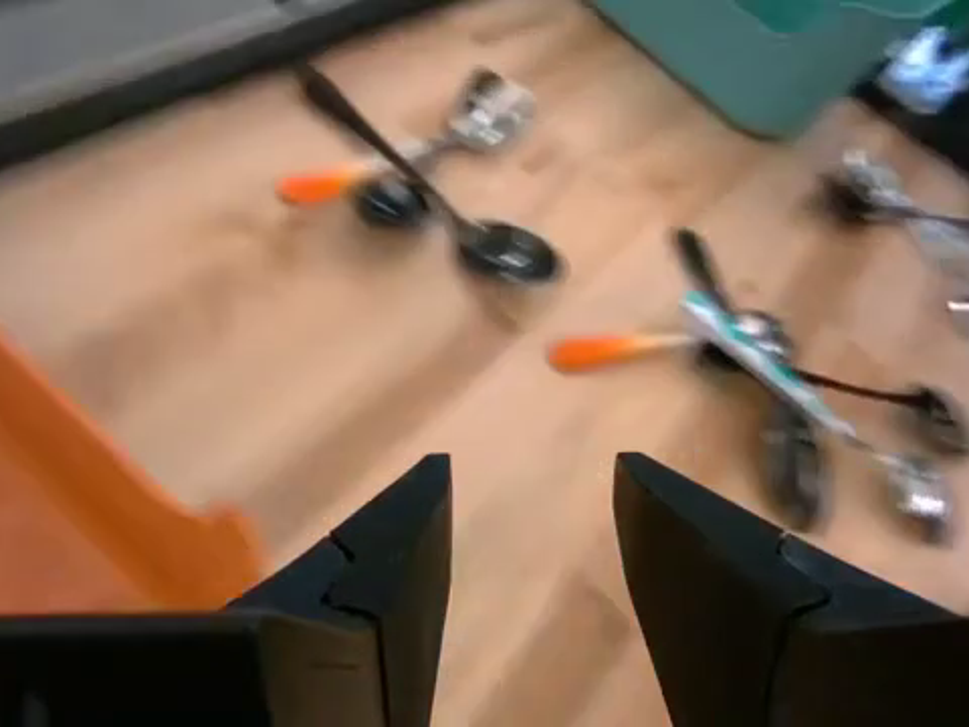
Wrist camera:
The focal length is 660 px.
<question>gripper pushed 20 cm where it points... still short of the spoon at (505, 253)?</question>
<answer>Yep</answer>
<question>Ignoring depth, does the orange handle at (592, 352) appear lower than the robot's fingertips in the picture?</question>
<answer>Nope</answer>
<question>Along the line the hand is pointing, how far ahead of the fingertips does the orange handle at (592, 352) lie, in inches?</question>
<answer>Approximately 9.3 in</answer>
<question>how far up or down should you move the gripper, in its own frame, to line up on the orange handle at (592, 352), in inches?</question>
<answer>2.2 in down</answer>
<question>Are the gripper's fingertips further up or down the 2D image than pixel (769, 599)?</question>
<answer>Up</answer>
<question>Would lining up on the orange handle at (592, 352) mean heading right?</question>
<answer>Yep</answer>
